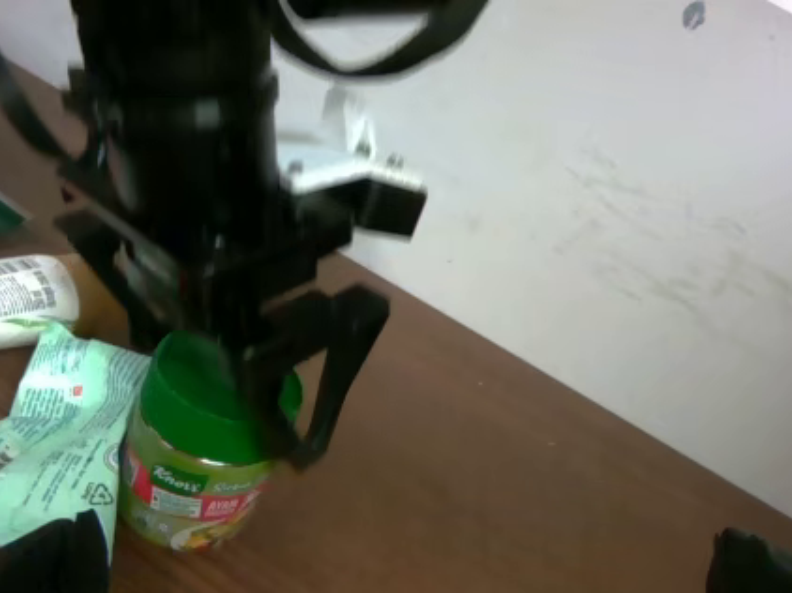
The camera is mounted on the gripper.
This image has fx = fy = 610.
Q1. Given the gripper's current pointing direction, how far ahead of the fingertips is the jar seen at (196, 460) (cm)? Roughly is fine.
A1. approximately 13 centimetres

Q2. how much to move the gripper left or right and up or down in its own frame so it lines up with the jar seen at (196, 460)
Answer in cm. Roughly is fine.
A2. 8 centimetres left / 7 centimetres down

